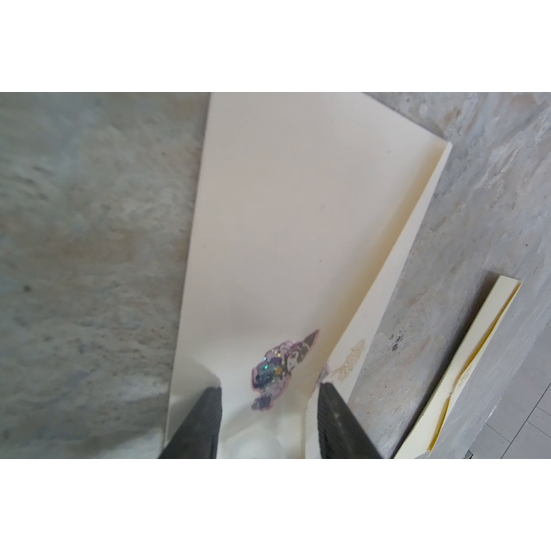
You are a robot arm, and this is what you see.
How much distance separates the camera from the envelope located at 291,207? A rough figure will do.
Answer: 8 centimetres
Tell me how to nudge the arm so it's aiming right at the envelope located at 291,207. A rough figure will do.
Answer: right 1 centimetre; up 6 centimetres
